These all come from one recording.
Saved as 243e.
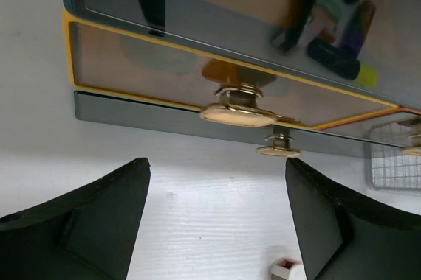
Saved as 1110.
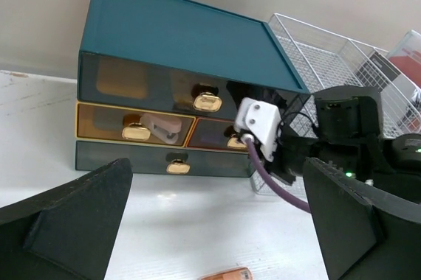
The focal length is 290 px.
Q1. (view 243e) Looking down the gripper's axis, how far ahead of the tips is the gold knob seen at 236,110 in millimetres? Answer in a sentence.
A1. The remaining forward travel before the fingers are even with the gold knob seen at 236,110 is 14 millimeters.

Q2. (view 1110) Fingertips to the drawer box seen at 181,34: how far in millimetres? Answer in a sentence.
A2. The distance from the fingertips to the drawer box seen at 181,34 is 331 millimeters.

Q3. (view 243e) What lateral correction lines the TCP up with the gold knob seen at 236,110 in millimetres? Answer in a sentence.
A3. To line the gripper up with the gold knob seen at 236,110, it needs to move 11 millimeters to the right.

